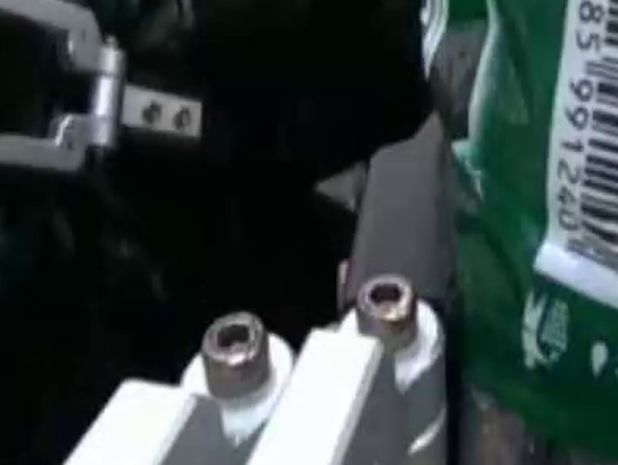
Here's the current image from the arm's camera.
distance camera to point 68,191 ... 10.2 inches
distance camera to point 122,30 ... 10.8 inches
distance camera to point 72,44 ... 9.6 inches
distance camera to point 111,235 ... 10.8 inches
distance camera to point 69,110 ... 9.9 inches
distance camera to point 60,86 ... 9.7 inches
